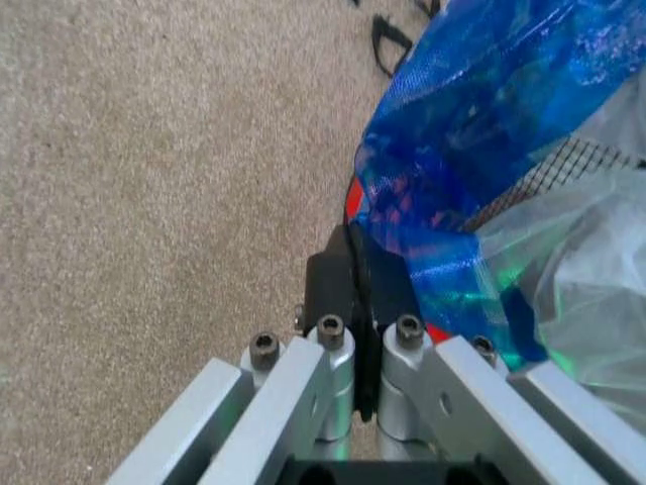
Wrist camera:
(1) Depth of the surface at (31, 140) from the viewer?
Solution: 24.6 centimetres
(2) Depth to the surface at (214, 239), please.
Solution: 29.0 centimetres
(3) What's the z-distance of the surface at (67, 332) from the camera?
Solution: 24.3 centimetres
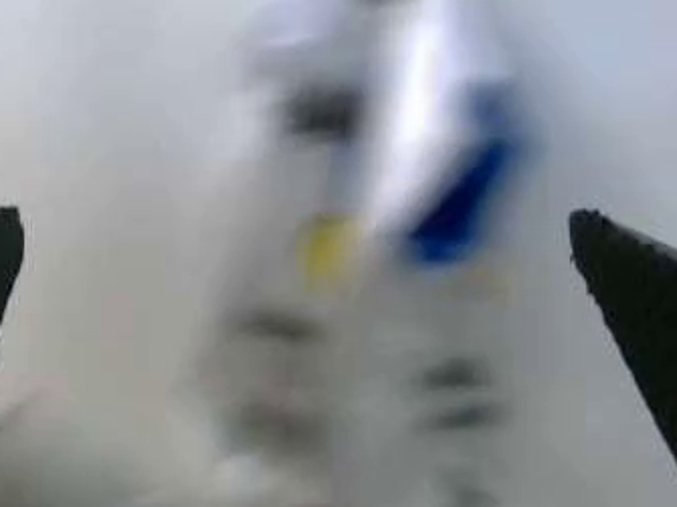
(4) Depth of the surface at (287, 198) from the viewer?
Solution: 53.4 centimetres
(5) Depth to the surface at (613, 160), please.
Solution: 47.4 centimetres
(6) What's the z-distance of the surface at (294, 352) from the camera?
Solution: 54.5 centimetres
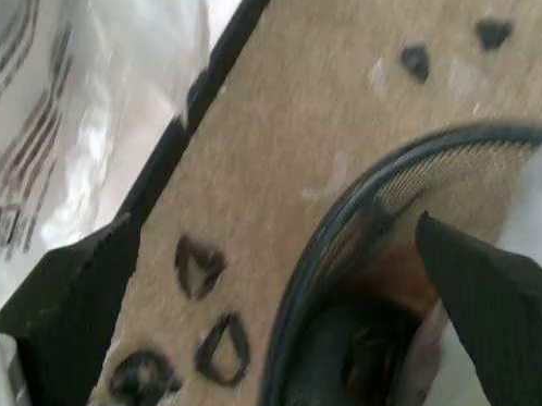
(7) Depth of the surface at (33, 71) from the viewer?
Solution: 18.0 centimetres
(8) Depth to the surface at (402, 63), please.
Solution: 47.8 centimetres
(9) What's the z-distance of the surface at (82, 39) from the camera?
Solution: 21.0 centimetres
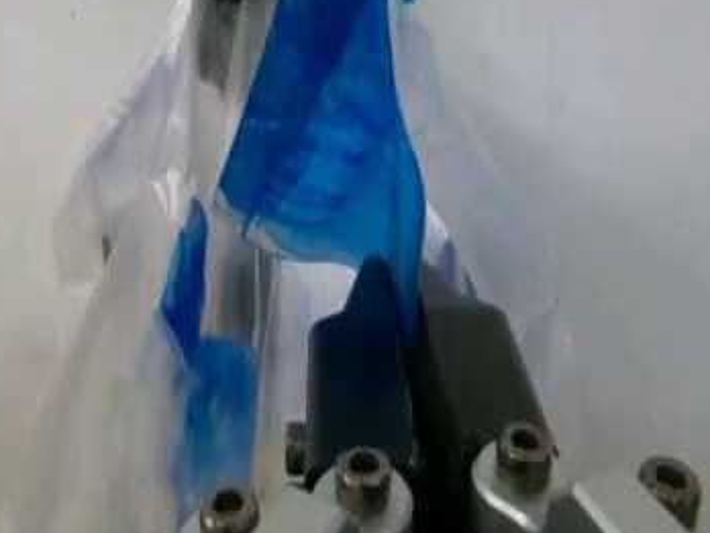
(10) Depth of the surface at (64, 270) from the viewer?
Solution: 37.1 centimetres
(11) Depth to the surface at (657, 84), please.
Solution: 29.0 centimetres
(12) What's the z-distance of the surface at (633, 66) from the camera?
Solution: 29.0 centimetres
